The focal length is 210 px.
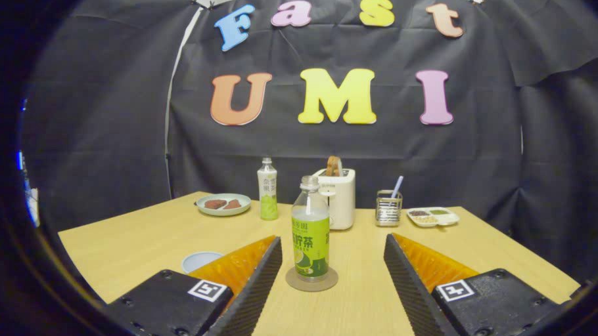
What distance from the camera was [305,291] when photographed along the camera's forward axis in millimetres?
300

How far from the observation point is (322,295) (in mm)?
289

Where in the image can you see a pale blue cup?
(200,260)

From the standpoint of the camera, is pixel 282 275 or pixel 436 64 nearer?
pixel 282 275

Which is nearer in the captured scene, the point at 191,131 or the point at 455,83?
the point at 455,83

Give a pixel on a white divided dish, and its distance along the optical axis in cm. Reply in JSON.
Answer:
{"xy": [432, 216], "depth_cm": 55.2}

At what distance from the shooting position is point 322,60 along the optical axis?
0.865 metres

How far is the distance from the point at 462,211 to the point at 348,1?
51.31 inches

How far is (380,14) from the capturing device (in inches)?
29.03

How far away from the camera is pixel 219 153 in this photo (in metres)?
0.991

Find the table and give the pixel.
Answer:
(343, 320)

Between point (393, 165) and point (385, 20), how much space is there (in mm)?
850

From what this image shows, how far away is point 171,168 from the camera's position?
108.2 centimetres

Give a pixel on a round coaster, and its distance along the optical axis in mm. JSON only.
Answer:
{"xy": [311, 280], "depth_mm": 325}

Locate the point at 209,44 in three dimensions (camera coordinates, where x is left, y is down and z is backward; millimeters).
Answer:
(590, -828, -984)

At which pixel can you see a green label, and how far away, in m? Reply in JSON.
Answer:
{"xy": [311, 233], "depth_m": 0.314}

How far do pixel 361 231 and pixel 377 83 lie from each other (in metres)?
0.700

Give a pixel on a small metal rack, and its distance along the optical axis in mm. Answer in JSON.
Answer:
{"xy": [389, 208], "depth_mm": 575}

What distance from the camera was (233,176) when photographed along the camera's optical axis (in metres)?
0.987

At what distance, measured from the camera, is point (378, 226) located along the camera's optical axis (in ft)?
1.925

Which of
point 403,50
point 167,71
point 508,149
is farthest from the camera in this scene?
point 167,71

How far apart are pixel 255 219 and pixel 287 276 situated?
0.345 metres

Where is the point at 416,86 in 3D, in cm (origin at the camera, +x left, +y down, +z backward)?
(-50.0, -40.4, -74.9)
